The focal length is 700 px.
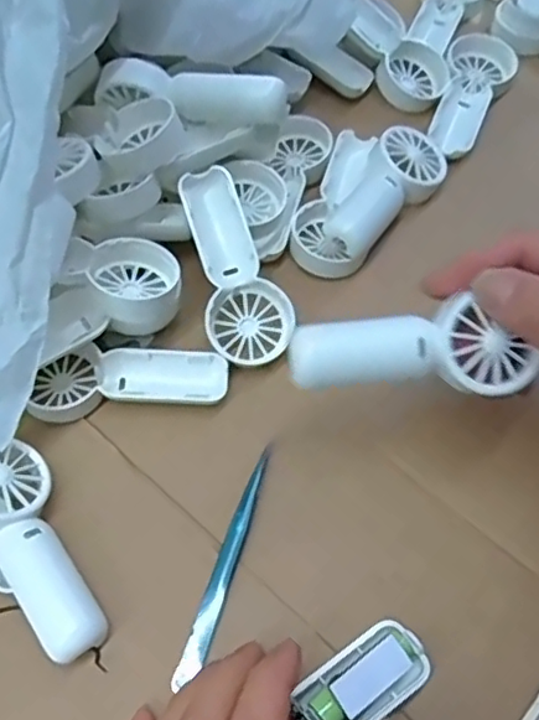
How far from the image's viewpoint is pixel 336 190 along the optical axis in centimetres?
44.4

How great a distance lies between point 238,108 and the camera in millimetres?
397

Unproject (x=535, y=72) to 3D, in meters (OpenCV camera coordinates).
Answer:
(0.192, -0.207, 0.519)

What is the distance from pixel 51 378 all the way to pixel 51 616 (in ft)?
0.428

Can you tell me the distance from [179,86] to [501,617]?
326 millimetres

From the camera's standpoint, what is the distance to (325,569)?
1.101 feet

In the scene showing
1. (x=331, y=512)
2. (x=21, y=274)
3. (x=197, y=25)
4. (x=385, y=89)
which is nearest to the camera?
(x=21, y=274)

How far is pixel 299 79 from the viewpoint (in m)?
0.478

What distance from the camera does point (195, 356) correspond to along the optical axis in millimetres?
375

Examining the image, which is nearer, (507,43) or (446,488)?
(446,488)

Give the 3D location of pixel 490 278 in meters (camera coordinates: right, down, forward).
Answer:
(0.093, -0.034, 0.301)

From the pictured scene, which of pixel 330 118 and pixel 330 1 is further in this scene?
pixel 330 118

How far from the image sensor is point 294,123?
1.522ft

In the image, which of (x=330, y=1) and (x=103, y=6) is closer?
(x=103, y=6)

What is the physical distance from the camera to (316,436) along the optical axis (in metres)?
0.360

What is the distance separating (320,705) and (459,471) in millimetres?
137

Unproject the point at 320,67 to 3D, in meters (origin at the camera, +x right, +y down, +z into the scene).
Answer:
(0.035, -0.200, 0.488)

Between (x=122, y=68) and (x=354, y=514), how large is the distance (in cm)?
27.5

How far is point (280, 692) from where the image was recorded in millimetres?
256

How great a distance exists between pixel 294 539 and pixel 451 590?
3.08 inches

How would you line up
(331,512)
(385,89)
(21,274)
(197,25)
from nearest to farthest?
(21,274) → (331,512) → (197,25) → (385,89)

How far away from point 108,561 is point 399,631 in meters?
0.139

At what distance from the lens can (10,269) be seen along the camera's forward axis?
0.976ft
